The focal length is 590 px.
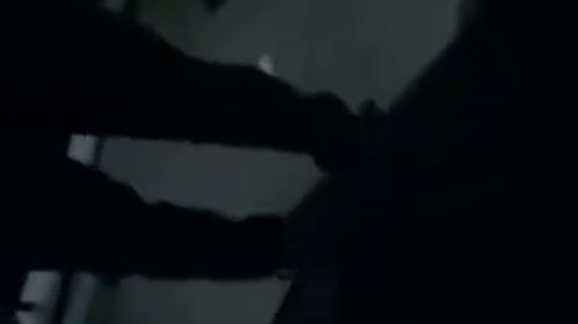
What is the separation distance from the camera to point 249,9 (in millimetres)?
1618

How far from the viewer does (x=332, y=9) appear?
1.411m

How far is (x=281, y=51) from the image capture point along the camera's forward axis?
1.491 meters

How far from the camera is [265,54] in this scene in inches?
60.17

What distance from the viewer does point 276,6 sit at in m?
1.548

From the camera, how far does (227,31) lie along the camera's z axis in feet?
5.446

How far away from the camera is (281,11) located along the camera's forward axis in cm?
153.1

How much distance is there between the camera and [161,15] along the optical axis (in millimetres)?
1918
